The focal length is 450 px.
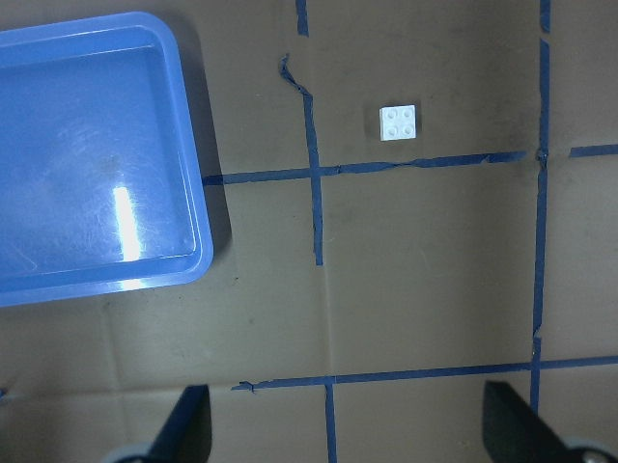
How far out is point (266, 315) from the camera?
50.4 centimetres

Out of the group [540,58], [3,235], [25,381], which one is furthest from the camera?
[25,381]

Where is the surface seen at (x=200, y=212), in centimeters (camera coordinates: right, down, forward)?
(-11.0, -1.9, 44.8)

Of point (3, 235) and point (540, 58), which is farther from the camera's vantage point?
point (3, 235)

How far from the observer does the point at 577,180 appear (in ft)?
1.545

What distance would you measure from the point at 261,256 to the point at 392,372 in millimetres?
203

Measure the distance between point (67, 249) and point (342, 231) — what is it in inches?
11.83

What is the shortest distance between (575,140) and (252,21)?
35.0 cm

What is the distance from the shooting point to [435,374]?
0.518 m

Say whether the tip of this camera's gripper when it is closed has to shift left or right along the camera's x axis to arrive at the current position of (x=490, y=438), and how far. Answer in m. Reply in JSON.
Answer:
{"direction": "right", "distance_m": 0.044}

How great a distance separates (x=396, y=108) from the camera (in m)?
0.439

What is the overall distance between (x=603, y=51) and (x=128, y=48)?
18.59 inches

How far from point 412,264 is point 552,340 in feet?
0.611

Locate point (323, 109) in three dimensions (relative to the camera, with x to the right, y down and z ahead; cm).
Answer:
(1.2, -12.4, 45.7)

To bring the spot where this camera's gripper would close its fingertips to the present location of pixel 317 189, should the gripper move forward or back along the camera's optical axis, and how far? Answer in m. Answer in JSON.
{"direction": "forward", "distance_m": 0.314}

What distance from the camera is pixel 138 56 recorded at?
1.469ft

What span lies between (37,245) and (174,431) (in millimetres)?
458

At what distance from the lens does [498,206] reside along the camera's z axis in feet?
1.565

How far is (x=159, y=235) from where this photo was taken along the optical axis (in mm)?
486

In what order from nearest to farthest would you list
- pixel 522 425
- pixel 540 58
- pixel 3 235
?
1. pixel 522 425
2. pixel 540 58
3. pixel 3 235

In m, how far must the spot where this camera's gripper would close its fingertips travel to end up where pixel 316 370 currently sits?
0.372

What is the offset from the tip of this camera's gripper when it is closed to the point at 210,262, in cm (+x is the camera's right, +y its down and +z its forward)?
(-11.4, -2.6, 29.9)

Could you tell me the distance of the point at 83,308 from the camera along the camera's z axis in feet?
1.654

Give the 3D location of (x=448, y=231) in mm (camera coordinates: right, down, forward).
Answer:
(148, 0, 483)

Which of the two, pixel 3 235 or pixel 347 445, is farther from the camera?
pixel 347 445

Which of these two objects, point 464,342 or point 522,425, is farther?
point 464,342

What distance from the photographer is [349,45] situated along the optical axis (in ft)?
1.460
